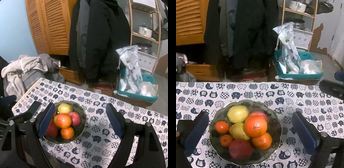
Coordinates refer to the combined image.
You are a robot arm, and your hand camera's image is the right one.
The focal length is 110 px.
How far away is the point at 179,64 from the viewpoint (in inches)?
24.60

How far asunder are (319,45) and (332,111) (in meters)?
1.646

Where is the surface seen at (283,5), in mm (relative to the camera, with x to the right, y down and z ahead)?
(197, -589, 611)

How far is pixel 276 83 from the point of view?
1.647ft

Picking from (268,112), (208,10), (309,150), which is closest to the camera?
(309,150)

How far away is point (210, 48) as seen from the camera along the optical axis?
0.588 m

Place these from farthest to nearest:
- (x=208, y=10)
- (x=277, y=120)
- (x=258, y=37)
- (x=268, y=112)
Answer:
(x=258, y=37) → (x=208, y=10) → (x=268, y=112) → (x=277, y=120)

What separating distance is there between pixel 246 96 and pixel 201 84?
221 mm

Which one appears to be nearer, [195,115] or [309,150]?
[309,150]

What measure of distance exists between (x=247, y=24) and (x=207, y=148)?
0.587 meters

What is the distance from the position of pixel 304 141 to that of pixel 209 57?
2.324 ft

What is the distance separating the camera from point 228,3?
415 millimetres

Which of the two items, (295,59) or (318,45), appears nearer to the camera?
(295,59)

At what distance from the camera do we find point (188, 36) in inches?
22.79

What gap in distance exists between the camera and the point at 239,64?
0.637 m

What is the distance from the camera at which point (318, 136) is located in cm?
6.9

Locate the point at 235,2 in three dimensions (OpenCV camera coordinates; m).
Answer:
(-0.119, -0.428, 0.419)

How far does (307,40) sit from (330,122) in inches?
26.34

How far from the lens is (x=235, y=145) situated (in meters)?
0.254

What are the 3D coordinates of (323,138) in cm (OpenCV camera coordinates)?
(5.4, 4.5, 6.8)

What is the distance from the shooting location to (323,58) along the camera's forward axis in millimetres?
1618

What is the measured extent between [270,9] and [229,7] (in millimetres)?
243

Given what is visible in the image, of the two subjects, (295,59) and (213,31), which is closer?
(213,31)
